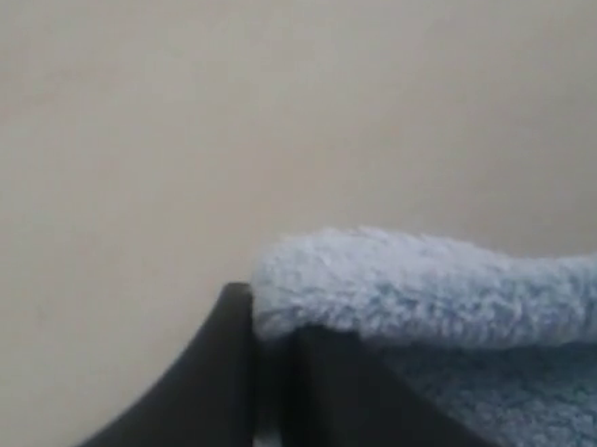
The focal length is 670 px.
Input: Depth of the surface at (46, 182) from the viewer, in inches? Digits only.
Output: 11.3
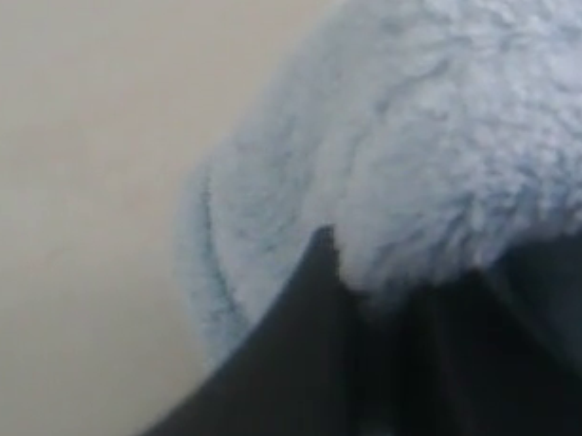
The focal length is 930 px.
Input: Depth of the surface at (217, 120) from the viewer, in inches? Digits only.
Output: 9.4
